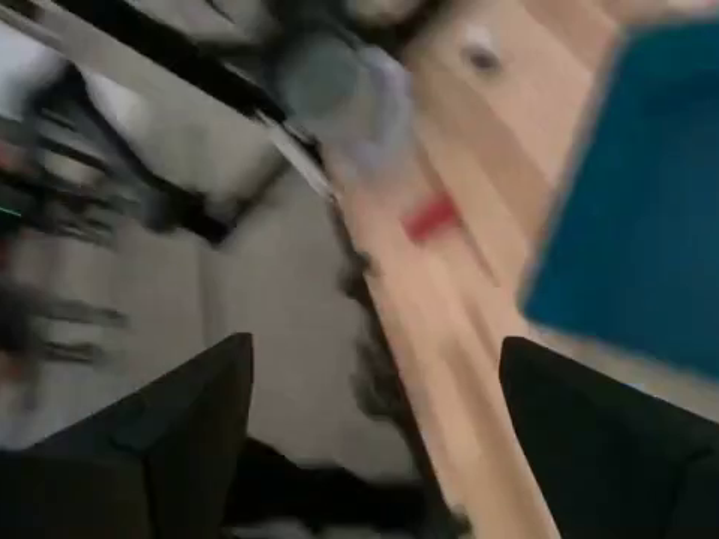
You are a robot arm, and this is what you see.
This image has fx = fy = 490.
Input: Estimate the camera's range to the spot at pixel (682, 83). Reply in plain English.
Output: 0.415 m or so.
Input: Checking: how far is the spot at pixel (274, 334) from my camera right now? Reply in plain English.
Output: The spot at pixel (274, 334) sits about 1.911 m away.
Input: Quick sanity check: the spot at pixel (334, 53) more than 0.4 m out from the camera? (Y/N)
Output: Y
Input: distance the spot at pixel (704, 354) and the spot at pixel (551, 409)
Reply in plain English.
Output: Looks like 0.338 m.
Input: What's the depth to the spot at pixel (551, 409)? Reply in plain English.
Output: Approximately 0.087 m.
Input: Say how far the spot at pixel (334, 53) is from the spot at pixel (213, 35). Reply in plain English.
Output: 0.168 m or so.
Input: delta depth the spot at pixel (213, 35) vs the spot at pixel (643, 32)? Reply in plain English.
Output: Something like 0.224 m.
Input: How far back from the lens is the spot at pixel (704, 354)? Reply in plain English.
Output: Around 0.352 m.
